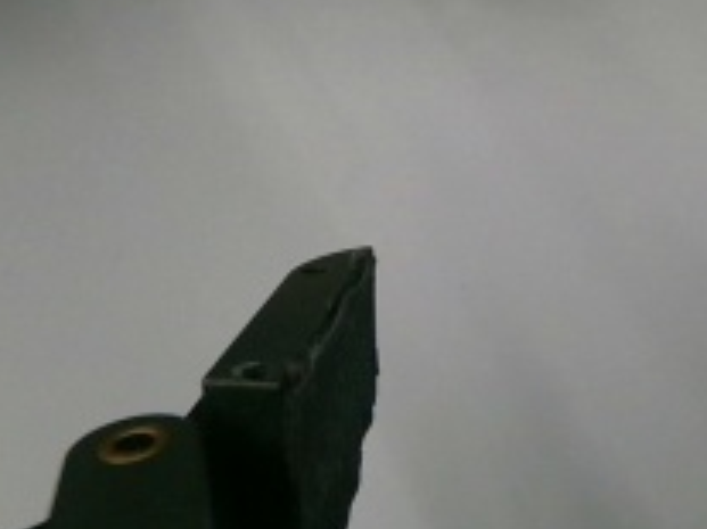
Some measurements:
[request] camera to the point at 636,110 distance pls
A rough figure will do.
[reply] 9 in
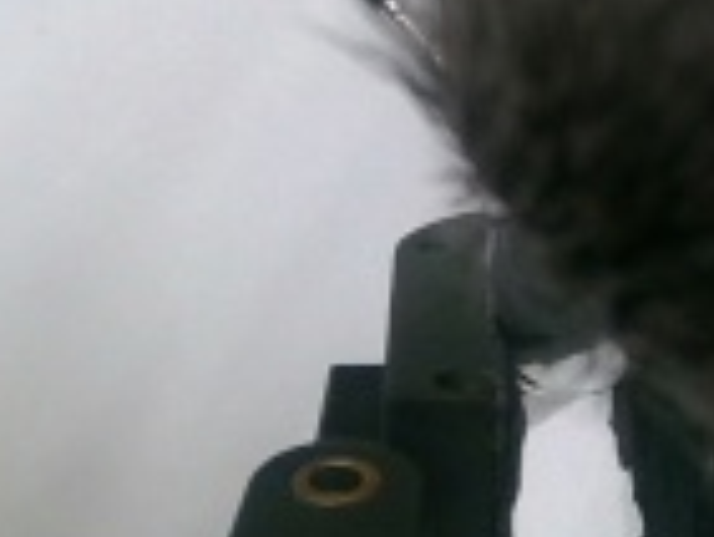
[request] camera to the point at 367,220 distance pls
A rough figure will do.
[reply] 10 in
